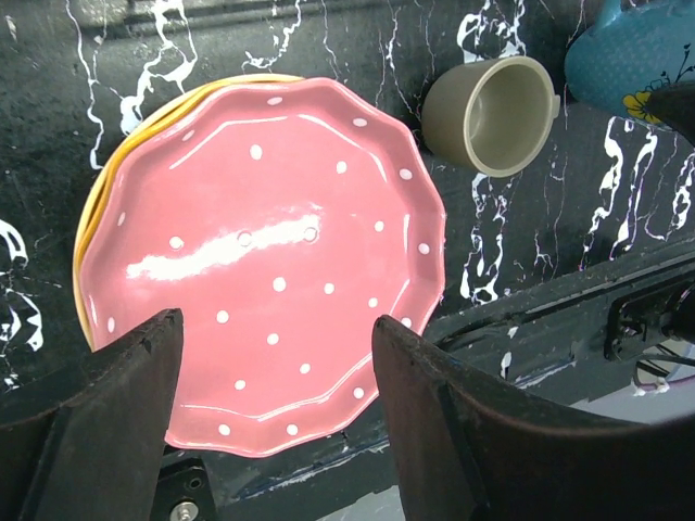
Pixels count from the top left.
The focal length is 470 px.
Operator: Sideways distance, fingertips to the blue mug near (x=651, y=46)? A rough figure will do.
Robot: right 0.21m
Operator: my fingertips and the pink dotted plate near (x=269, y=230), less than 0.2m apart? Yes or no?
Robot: yes
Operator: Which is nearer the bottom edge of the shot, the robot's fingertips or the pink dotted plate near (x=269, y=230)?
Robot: the robot's fingertips
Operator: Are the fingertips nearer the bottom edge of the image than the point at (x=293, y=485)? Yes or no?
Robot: no
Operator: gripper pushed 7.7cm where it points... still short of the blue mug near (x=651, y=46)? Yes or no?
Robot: yes
